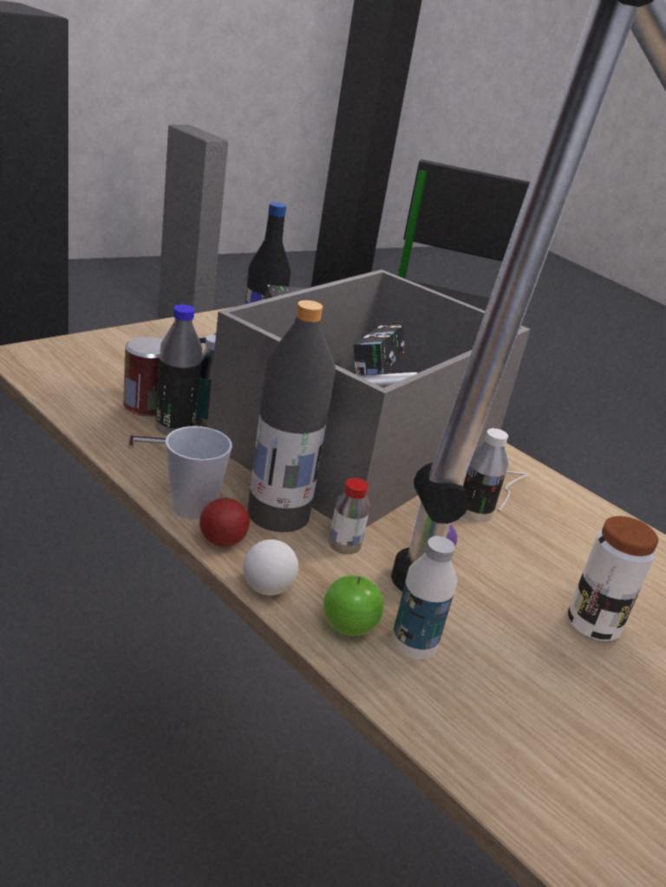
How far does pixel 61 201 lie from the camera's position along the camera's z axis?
2631mm

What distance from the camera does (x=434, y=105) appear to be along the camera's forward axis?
443.7cm

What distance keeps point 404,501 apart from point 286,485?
22.2cm

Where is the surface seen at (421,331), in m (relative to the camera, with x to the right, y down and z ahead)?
(0.153, -0.196, 1.455)

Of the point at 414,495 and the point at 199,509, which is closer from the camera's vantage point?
the point at 199,509

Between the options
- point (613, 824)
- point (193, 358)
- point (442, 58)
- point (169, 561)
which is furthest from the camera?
point (442, 58)

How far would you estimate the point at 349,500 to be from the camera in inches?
42.44

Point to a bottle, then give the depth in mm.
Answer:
[486,476], 1191 mm

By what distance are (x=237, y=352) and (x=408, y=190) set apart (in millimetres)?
3705

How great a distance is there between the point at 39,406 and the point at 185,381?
25.0 centimetres

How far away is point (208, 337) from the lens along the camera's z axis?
1297 millimetres

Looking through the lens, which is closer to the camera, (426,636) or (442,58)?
(426,636)

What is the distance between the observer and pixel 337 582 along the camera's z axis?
3.166ft

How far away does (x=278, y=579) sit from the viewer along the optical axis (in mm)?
981

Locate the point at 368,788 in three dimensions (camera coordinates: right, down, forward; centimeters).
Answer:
(6.7, 65.7, 158.9)

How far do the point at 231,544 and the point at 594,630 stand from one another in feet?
1.520

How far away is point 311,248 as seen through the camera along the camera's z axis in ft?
14.674

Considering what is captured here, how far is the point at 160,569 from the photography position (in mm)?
2042
